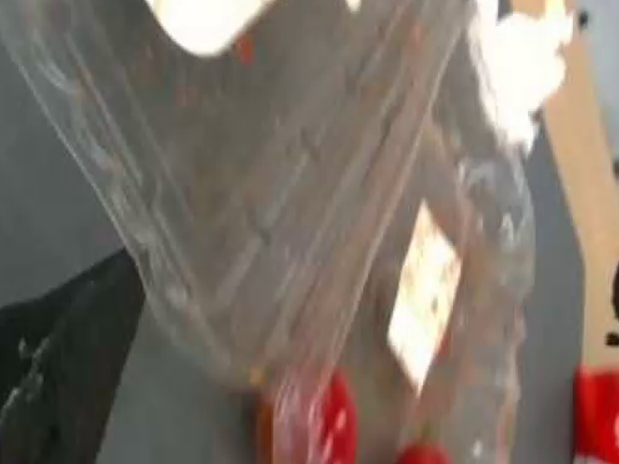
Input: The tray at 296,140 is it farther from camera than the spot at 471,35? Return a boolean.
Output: false
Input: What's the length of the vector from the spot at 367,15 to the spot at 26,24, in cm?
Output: 14.9 cm
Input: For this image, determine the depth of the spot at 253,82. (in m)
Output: 0.184 m
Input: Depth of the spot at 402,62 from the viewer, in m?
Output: 0.268 m
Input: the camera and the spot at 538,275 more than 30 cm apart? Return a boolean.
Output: true
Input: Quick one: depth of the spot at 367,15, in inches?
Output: 9.8 in
